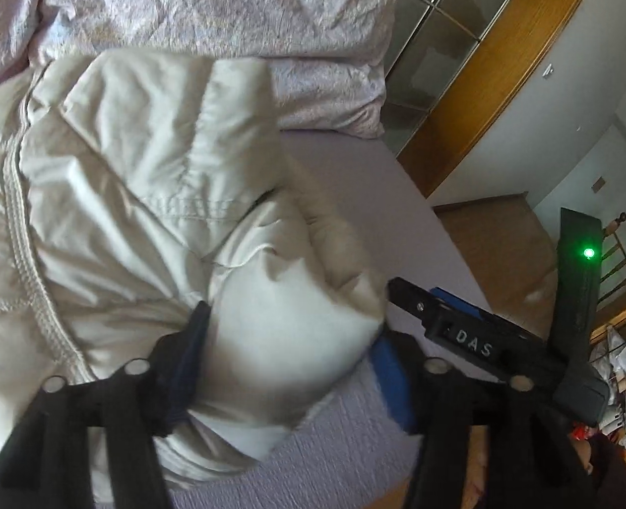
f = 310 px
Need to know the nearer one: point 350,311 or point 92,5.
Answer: point 350,311
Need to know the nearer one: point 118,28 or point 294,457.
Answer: point 294,457
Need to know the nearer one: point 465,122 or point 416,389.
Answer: point 416,389
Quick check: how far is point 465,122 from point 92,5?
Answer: 57.6 inches
